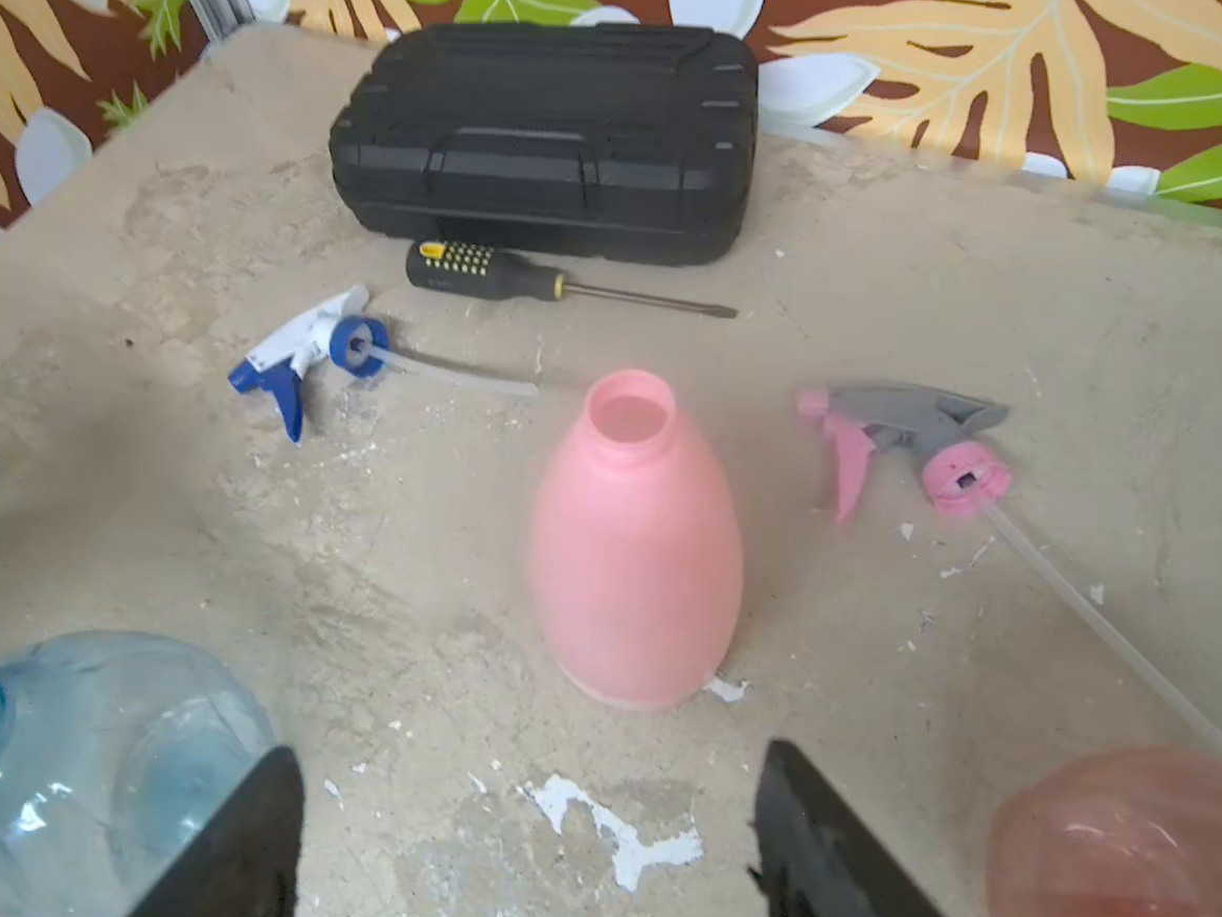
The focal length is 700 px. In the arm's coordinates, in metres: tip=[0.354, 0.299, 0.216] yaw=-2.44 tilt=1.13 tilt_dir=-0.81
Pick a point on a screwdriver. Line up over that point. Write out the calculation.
Screwdriver: pixel (482, 272)
Where the gripper would land: (597, 904)
Gap right in the image ≈ -0.049 m
Gap up in the image ≈ 0.275 m
Image right, in the arm's axes = (cos(yaw), sin(yaw)) = (cos(-2.44), sin(-2.44)) = (-0.764, -0.645)
Image up, in the arm's axes = (-sin(yaw), cos(yaw)) = (0.645, -0.764)
Move = gap right × image right + gap up × image up = -0.049 × (-0.764, -0.645) + 0.275 × (0.645, -0.764) = (0.215, -0.178) m
Target = tip + move = (0.354, 0.299) + (0.215, -0.178) = (0.569, 0.121) m
Distance to move = √(0.215² + (-0.178)²) = 0.279 m
Already lined up (within 0.02 m)? 0.279 ≥ 0.02, so no
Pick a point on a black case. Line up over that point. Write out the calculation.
Black case: pixel (518, 137)
Where the gripper would land: (597, 904)
Gap right in the image ≈ -0.023 m
Gap up in the image ≈ 0.324 m
Image right, in the arm's axes = (cos(yaw), sin(yaw)) = (cos(-2.44), sin(-2.44)) = (-0.764, -0.645)
Image up, in the arm's axes = (-sin(yaw), cos(yaw)) = (0.645, -0.764)
Move = gap right × image right + gap up × image up = -0.023 × (-0.764, -0.645) + 0.324 × (0.645, -0.764) = (0.227, -0.233) m
Target = tip + move = (0.354, 0.299) + (0.227, -0.233) = (0.581, 0.066) m
Distance to move = √(0.227² + (-0.233)²) = 0.325 m
Already lined up (within 0.02 m)? 0.325 ≥ 0.02, so no
